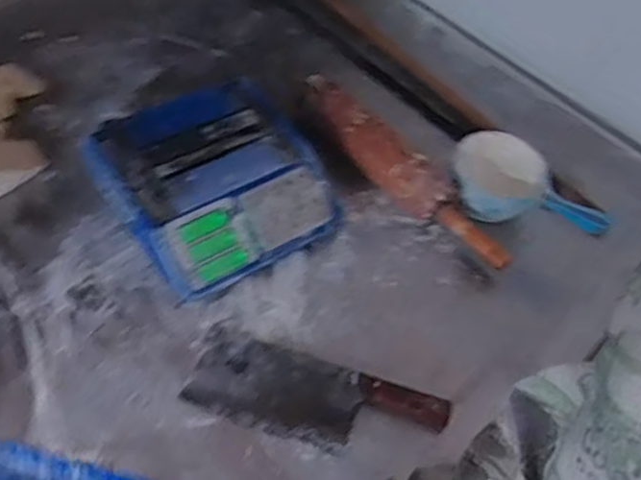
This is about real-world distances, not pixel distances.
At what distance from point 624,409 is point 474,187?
695 mm

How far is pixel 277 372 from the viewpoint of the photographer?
84.7 cm

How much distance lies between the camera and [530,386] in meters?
0.509

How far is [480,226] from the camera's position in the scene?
3.236ft

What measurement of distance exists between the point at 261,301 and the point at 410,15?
59.8 cm

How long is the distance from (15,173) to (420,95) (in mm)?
619

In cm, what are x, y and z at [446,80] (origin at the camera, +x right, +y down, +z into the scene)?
(20.0, -25.4, 111.0)

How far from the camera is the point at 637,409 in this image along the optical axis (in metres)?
0.304

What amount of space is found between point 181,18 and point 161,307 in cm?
54.5

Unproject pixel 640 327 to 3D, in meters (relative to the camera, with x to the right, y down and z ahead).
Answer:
(0.139, 0.038, 0.307)

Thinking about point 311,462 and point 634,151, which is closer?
point 311,462

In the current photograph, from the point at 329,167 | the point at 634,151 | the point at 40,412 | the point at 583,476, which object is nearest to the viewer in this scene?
the point at 583,476

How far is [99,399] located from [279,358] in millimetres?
219

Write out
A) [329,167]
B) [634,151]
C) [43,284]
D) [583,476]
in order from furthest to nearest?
[634,151] → [329,167] → [43,284] → [583,476]

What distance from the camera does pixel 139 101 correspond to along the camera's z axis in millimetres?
1093

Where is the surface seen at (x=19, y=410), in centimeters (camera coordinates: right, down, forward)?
(-34.4, 19.5, 78.0)

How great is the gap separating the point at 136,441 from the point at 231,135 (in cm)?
41.1

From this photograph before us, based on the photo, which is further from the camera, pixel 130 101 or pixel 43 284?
pixel 130 101

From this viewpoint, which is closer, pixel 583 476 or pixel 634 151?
pixel 583 476

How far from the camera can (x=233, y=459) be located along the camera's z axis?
796 millimetres

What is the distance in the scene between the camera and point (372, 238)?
0.977m

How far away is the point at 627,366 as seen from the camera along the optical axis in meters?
0.309

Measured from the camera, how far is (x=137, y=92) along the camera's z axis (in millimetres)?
1088
